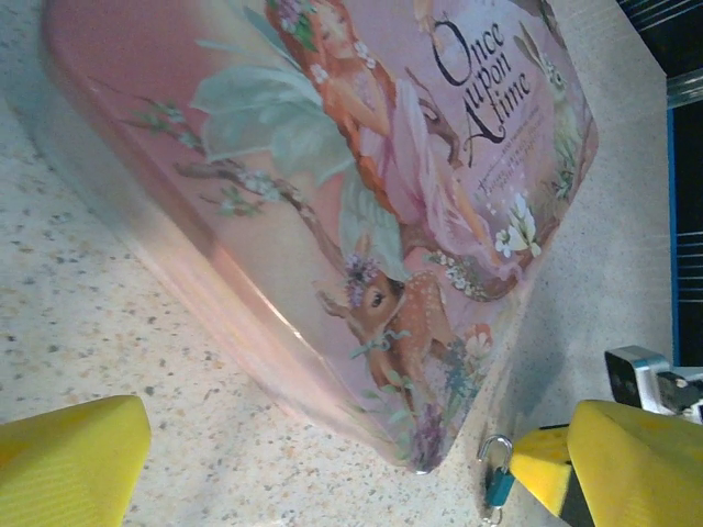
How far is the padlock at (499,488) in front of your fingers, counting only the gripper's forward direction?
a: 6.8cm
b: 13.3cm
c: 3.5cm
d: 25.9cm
b: 13.3cm
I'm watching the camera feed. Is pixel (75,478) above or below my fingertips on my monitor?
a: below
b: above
a: below
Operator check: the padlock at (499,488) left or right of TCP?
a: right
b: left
a: right
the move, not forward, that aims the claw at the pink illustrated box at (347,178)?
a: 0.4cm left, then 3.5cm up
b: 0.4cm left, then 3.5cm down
a: 0.4cm left, then 3.5cm up
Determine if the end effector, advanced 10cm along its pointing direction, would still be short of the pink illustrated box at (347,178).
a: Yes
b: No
b: No
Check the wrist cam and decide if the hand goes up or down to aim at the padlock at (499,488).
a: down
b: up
a: down
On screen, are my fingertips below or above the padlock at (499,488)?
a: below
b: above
b: above
